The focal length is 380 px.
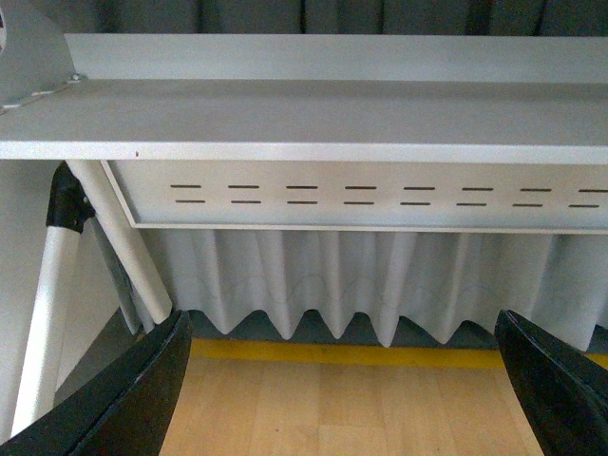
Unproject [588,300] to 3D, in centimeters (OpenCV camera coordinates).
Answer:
(50.2, 11.8, 66.1)

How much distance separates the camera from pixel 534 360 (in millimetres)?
83

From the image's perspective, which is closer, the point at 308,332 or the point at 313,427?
the point at 313,427

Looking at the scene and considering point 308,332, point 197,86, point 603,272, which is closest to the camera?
point 197,86

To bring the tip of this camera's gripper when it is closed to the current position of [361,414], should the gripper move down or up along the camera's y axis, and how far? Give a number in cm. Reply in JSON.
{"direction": "down", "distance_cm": 30.7}

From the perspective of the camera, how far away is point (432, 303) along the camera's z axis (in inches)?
30.07

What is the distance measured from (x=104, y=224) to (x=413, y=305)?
23.50 inches

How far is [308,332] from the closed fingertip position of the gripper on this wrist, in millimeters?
743

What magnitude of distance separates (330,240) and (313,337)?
26.7cm

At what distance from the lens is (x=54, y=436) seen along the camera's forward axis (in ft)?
0.198

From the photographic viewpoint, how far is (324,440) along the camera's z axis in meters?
0.646

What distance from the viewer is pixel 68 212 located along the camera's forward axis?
500 millimetres

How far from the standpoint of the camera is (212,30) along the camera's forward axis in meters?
0.552

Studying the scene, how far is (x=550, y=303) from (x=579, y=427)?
745mm

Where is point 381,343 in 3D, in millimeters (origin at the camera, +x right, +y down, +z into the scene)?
(160, 226, 778)

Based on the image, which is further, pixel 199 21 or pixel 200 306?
pixel 200 306

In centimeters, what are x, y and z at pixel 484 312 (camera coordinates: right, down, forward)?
(35.5, 15.5, 74.3)

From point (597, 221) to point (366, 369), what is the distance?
47.8 cm

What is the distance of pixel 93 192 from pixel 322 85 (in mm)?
339

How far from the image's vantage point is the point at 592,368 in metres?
0.075

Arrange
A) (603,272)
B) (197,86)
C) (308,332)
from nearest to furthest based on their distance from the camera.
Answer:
(197,86) < (603,272) < (308,332)

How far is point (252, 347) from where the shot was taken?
812 mm

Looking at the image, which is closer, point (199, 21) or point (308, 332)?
point (199, 21)

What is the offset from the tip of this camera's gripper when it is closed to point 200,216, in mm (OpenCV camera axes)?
(-161, -47, 461)

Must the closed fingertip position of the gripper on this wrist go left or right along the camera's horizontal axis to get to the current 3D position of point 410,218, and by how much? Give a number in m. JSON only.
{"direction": "right", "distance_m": 0.152}

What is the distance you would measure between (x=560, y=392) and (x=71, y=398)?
95mm

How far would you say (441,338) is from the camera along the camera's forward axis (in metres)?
0.759
